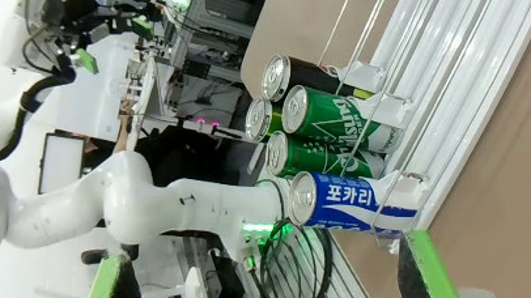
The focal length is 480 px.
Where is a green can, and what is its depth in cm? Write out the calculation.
Pixel: (328, 118)
Opposite edges: (335, 144), (347, 99)
Span in pixels = sqrt((347 - 335)^2 + (144 - 99)^2) = 47 px
True span ≈ 5.0 cm
Distance from the camera = focal length * true span / span in pixels = 480 * 5.0 / 47 = 51.1 cm
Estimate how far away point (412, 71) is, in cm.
54.9
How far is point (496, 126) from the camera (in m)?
0.436
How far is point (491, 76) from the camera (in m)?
0.442
